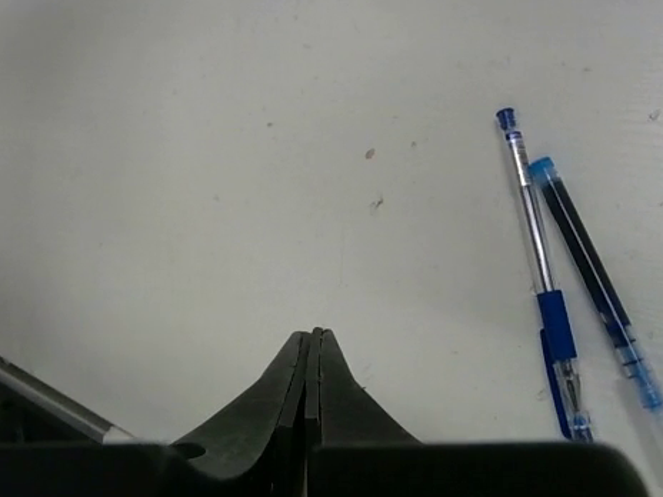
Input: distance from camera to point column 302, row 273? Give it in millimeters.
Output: roughly 312 mm
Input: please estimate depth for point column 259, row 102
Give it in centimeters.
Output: roughly 33.9 cm
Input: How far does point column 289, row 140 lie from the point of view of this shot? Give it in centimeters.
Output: roughly 32.5 cm
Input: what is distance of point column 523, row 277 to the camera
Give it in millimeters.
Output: roughly 250 mm
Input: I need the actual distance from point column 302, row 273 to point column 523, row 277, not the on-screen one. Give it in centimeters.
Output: roughly 11.9 cm
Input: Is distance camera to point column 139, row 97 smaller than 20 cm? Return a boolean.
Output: false
